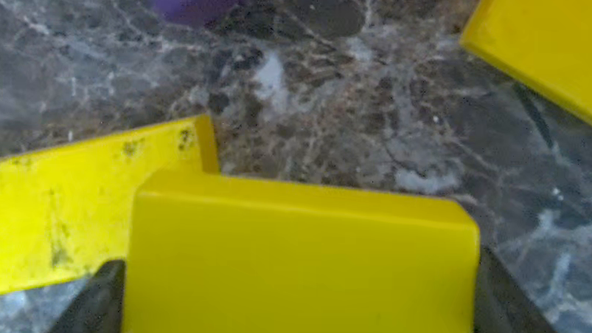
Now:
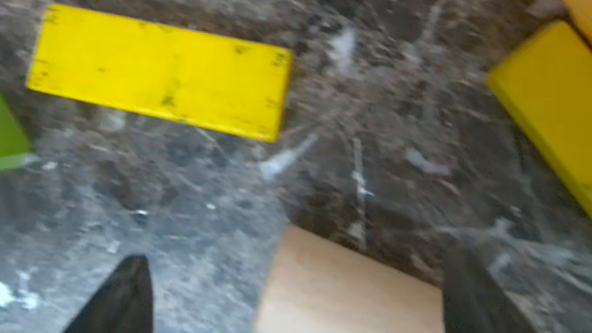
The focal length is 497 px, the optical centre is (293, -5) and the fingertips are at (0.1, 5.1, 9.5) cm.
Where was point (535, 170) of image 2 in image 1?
[562, 130]
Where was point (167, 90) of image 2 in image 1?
[53, 242]
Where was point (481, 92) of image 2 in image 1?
[461, 61]
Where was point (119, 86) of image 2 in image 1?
out of view
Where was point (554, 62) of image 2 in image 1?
out of view
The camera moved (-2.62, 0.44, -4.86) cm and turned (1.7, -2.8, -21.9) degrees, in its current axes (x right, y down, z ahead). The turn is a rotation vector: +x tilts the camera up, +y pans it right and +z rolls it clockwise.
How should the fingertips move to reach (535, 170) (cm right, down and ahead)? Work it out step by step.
Same point in image 1: (562, 130)
Lens distortion: small, but non-square pixels can throw off triangulation
Depth ≈ 17.1 cm
Right of the camera ≈ 8.3 cm
Down from the camera ≈ 5.6 cm
Offset = (right, down, depth) - fingertips = (8.3, 5.6, 17.1) - (0.1, 5.1, 9.5) = (8.2, 0.5, 7.6) cm
Would the fingertips close on that exact spot? no
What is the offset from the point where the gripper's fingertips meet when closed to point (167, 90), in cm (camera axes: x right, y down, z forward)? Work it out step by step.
Same point in image 1: (53, 242)
Lens distortion: small
With the camera's turn undone = (53, 242) rotated by (-1.7, 2.8, 21.9) degrees = (3, 152)
Shift in x = 3 - 167 = -164 px
Pixels from centre = 3 - 293 = -290 px
Depth = (focal length × move right - pixels from centre × move ahead) / shift = (497 × (-2.62) - (-290) × (-4.86)) / (-164) = (-1302.14 - 1409.4) / (-164) = -2711.54 / (-164) = 16.5 cm
Right of the camera ≈ -4.2 cm
Down from the camera ≈ 2.9 cm
Offset = (right, down, depth) - fingertips = (-4.2, 2.9, 16.5) - (0.1, 5.1, 9.5) = (-4.3, -2.2, 7.0) cm
Would the fingertips close on that exact spot? no
